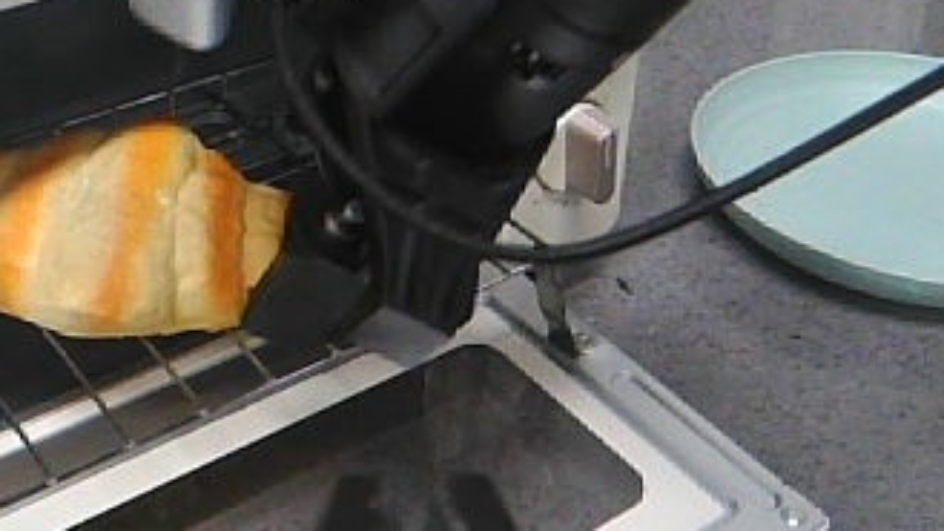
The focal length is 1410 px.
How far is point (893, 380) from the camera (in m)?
0.530
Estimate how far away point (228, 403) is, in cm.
44.8
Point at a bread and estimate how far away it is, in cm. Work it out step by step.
Location: (87, 233)
Opposite edges: (65, 133), (65, 334)
Size in pixels = 334 − 133 = 201 px
Actual size ≈ 6.1 cm
Depth = focal length × actual size ÷ size in pixels = 1410 × 6.1 ÷ 201 = 42.8 cm
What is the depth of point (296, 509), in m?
0.464
